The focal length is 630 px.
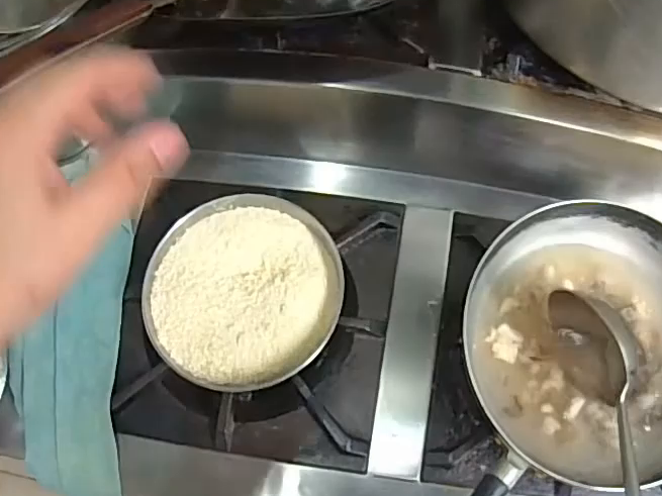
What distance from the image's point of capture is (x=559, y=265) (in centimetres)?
61.8

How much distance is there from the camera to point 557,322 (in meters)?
0.580

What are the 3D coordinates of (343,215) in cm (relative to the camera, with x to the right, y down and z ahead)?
(1.4, -3.7, 70.1)

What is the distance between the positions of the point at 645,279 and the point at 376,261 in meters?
0.293

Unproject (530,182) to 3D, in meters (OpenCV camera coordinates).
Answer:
(0.222, -0.079, 0.679)

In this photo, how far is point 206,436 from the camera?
0.615m

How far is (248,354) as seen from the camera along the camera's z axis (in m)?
0.604

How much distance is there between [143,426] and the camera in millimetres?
611

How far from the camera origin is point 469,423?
601 mm

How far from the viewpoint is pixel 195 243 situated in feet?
2.119

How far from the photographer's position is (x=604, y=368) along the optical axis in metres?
0.566

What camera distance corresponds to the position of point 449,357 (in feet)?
2.057

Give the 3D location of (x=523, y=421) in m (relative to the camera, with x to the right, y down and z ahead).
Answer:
(0.188, 0.167, 0.570)

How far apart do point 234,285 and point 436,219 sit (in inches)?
9.29
